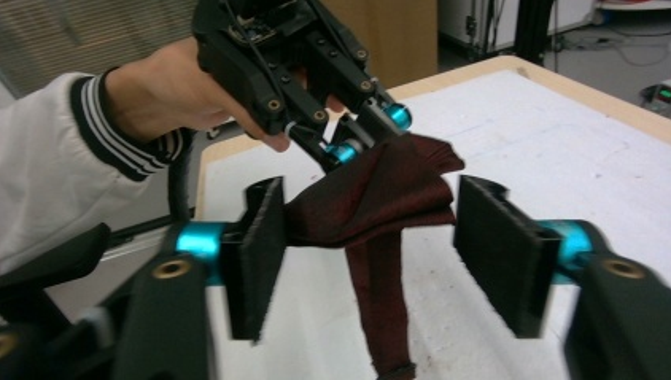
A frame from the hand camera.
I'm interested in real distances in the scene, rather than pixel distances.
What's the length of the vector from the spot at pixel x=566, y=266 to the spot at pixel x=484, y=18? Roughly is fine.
2257 millimeters.
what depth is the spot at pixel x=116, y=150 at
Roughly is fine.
251 millimeters.
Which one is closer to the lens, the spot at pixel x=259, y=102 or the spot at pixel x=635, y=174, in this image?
The spot at pixel x=259, y=102.
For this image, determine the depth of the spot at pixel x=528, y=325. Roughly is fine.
75 millimeters.
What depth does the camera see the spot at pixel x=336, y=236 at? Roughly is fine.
102 millimeters.
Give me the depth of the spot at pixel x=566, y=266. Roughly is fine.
74 millimeters.
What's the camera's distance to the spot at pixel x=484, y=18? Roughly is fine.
1942 millimeters.
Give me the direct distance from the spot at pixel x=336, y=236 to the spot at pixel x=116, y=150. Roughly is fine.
223 millimeters.
